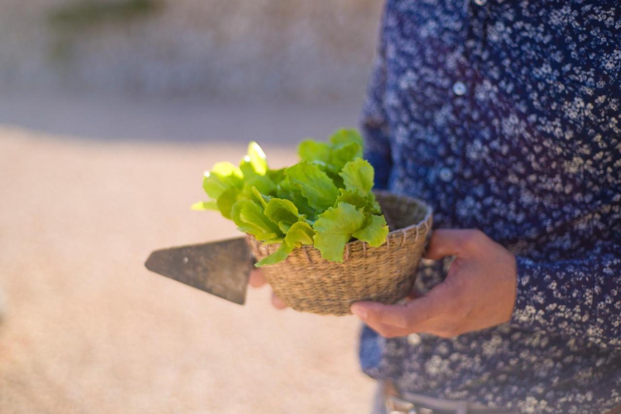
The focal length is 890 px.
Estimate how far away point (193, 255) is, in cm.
98.4
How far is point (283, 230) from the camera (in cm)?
87.9
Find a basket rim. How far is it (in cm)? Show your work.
Position in the image: (365, 244)
Edges: (254, 242), (432, 216)
Apparent size = sqrt((432 - 254)^2 + (242 - 216)^2) = 180 px
Real size ≈ 18.1 cm
Distance = focal length * real size / apparent size = 890 * 18.1 / 180 = 89.5 cm
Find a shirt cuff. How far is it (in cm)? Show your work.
Position in the image: (531, 295)
Edges: (529, 259), (531, 329)
Apparent size = sqrt((531 - 529)^2 + (329 - 259)^2) = 70 px
Real size ≈ 7.2 cm
Distance = focal length * real size / apparent size = 890 * 7.2 / 70 = 91.5 cm
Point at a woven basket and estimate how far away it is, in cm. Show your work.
Position in the image: (357, 264)
Edges: (275, 293), (428, 234)
Apparent size = sqrt((428 - 275)^2 + (293 - 234)^2) = 164 px
Real size ≈ 17.1 cm
Distance = focal length * real size / apparent size = 890 * 17.1 / 164 = 92.8 cm
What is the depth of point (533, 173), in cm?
94.1
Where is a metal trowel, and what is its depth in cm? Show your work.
Position in the image: (208, 267)
Edges: (147, 259), (249, 272)
Apparent size = sqrt((249 - 147)^2 + (272 - 259)^2) = 103 px
Real size ≈ 11.4 cm
Distance = focal length * real size / apparent size = 890 * 11.4 / 103 = 98.5 cm
